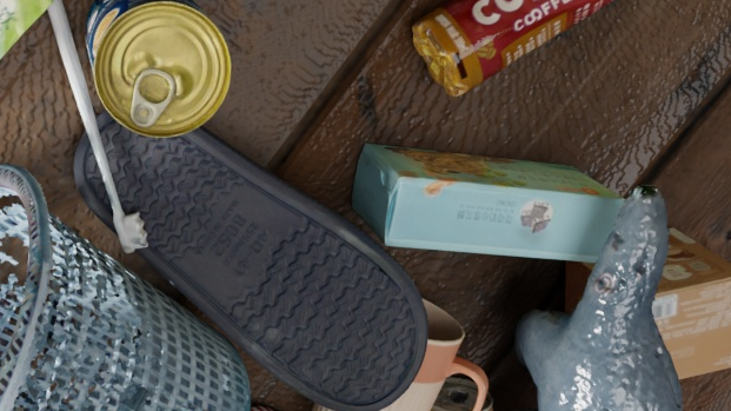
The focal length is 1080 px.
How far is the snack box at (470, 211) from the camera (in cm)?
74.8
